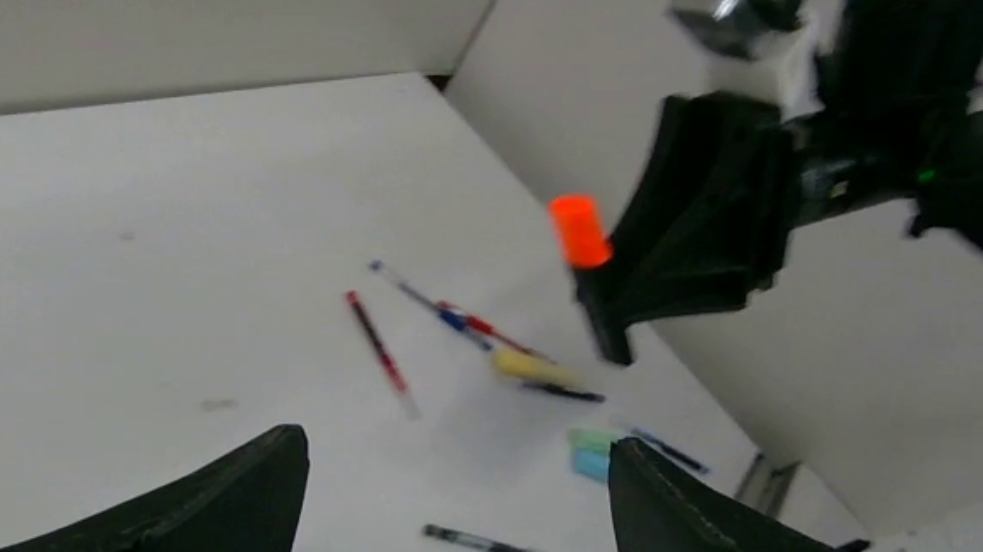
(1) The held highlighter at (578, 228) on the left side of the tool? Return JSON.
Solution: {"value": false}
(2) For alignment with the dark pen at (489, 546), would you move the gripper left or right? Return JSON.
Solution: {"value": "right"}
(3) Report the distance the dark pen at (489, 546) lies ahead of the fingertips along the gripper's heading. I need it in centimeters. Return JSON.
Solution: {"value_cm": 16.3}
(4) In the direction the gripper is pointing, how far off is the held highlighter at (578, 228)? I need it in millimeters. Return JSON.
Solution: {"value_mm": 176}
